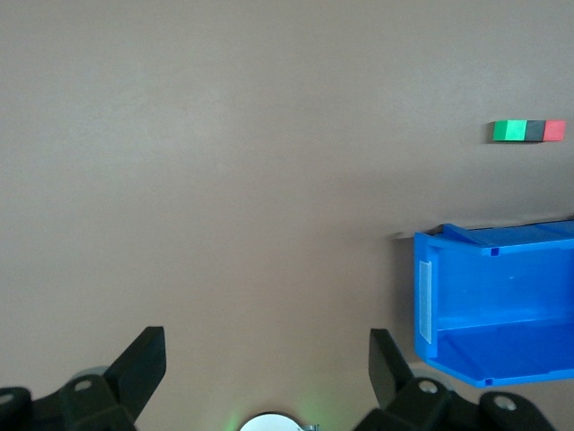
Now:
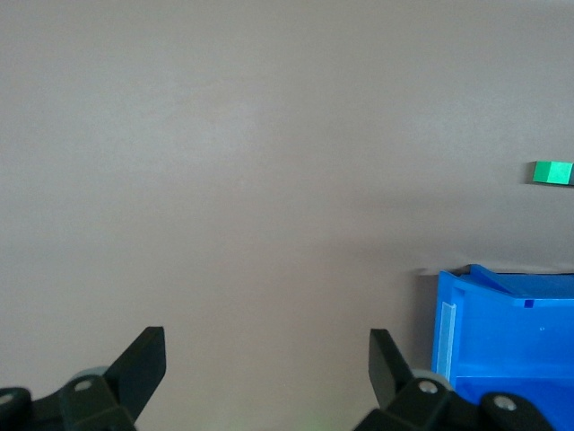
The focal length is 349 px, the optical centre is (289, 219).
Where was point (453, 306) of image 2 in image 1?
[429, 263]
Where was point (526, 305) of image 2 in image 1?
[493, 254]
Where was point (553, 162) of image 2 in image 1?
[509, 121]
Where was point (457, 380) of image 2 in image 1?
[439, 333]
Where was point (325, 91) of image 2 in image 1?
[291, 69]
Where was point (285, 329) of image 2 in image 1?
[275, 303]
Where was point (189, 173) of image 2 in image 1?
[167, 161]
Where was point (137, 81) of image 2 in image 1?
[105, 74]
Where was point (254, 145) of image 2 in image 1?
[228, 129]
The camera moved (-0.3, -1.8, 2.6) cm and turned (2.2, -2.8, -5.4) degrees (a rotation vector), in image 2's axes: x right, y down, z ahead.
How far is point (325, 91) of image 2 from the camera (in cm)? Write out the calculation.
In image 1: (291, 69)
Lens distortion: small
With the camera's turn undone = (291, 69) rotated by (-2.2, 2.8, 5.4) degrees = (321, 86)
Parallax in y = 86 - 91 = -5 px, too small to triangulate
Estimated depth ≈ 57.8 cm
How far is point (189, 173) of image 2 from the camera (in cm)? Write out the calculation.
In image 1: (167, 161)
Lens distortion: small
With the camera's turn undone = (167, 161) rotated by (-2.2, 2.8, 5.4) degrees = (192, 165)
Parallax in y = 165 - 173 = -8 px, too small to triangulate
Estimated depth ≈ 60.9 cm
